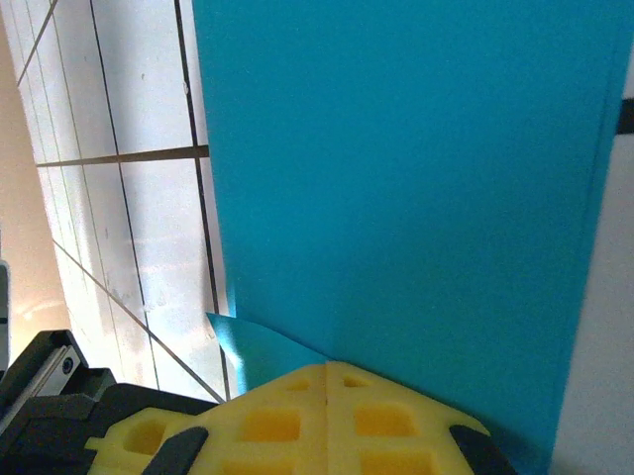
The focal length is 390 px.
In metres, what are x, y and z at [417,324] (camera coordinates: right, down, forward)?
(0.019, 0.015, 0.072)

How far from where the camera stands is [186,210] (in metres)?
0.149

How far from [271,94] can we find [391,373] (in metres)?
0.068

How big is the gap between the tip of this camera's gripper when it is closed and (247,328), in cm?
3.6

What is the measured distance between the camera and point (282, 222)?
0.324 ft

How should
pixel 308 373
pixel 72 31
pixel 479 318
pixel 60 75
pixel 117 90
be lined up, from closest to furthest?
1. pixel 479 318
2. pixel 308 373
3. pixel 117 90
4. pixel 72 31
5. pixel 60 75

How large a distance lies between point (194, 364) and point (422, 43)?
16.4cm

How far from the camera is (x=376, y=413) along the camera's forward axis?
0.071 meters

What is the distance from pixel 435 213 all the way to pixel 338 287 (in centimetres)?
3.1

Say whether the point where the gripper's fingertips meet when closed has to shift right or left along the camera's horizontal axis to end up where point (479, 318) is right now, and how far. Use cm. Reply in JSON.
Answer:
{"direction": "right", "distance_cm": 2.4}

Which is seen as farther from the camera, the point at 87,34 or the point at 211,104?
the point at 87,34

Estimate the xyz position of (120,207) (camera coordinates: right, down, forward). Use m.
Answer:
(-0.113, -0.020, 0.224)

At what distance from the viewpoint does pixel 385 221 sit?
0.073m

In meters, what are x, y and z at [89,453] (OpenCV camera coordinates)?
(-0.061, 0.057, 0.104)

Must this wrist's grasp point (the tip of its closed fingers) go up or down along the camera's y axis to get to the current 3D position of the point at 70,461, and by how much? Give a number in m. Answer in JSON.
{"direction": "down", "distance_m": 0.023}

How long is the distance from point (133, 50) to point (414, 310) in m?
0.156

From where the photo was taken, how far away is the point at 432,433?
2.40 inches

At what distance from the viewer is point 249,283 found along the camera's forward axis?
119mm

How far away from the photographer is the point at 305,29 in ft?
0.259

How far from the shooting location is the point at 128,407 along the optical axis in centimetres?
11.9

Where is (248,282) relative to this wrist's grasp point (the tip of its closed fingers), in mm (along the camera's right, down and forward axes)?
(-23, -22, 26)

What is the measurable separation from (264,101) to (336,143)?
2.7 cm

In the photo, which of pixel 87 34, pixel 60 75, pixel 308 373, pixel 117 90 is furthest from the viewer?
pixel 60 75

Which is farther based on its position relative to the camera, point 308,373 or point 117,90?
point 117,90

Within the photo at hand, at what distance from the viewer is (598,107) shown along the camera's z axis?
0.150ft

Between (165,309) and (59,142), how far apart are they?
23.7 cm
